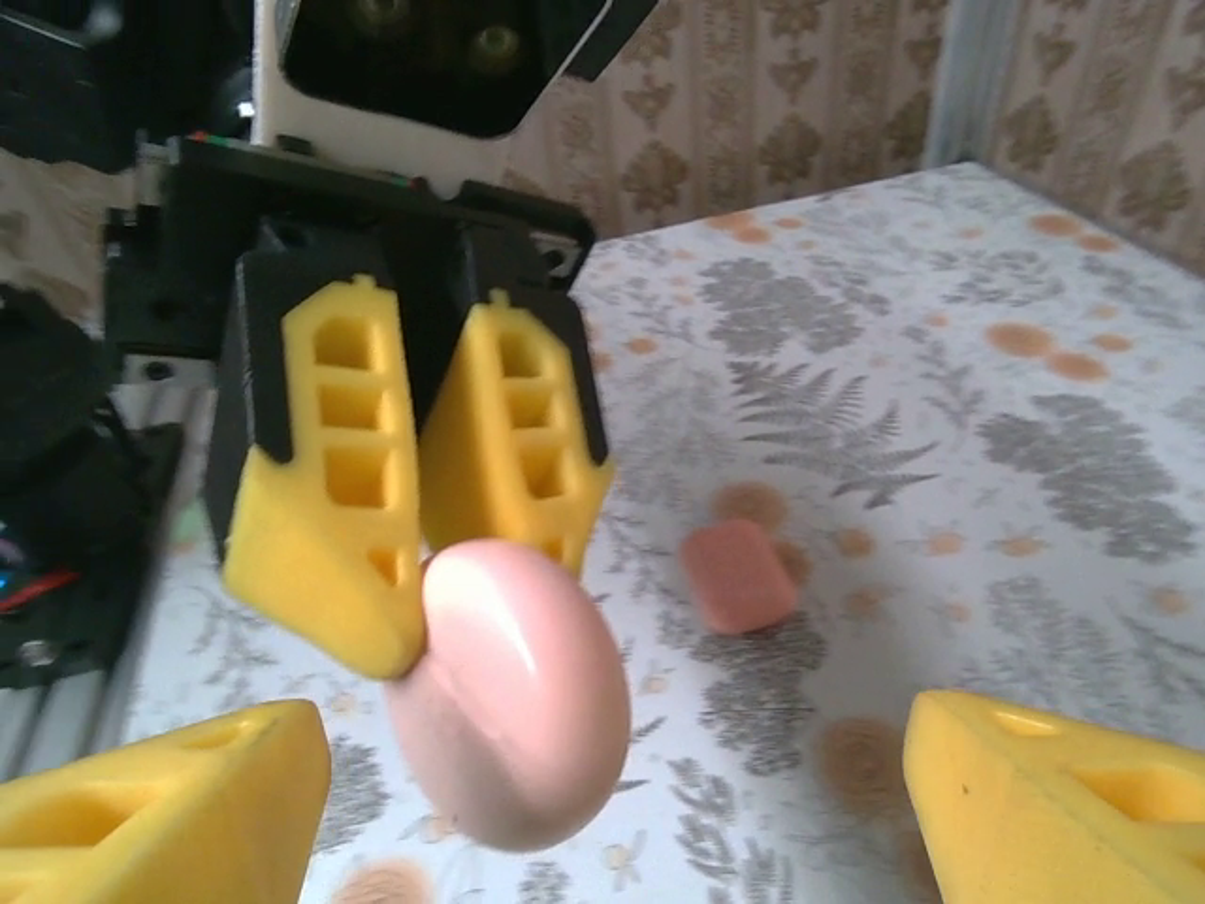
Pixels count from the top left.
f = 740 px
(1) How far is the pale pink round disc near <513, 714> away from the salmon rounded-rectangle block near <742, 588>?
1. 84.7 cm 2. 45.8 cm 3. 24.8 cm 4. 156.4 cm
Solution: 3.
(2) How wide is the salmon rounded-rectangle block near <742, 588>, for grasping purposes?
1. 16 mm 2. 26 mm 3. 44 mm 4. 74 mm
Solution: 3.
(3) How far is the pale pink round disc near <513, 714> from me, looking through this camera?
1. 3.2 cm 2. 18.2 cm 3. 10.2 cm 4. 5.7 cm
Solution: 3.
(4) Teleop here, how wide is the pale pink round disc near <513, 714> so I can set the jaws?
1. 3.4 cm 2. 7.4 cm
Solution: 1.
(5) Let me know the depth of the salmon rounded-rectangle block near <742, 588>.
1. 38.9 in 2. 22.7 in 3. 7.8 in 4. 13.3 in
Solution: 4.
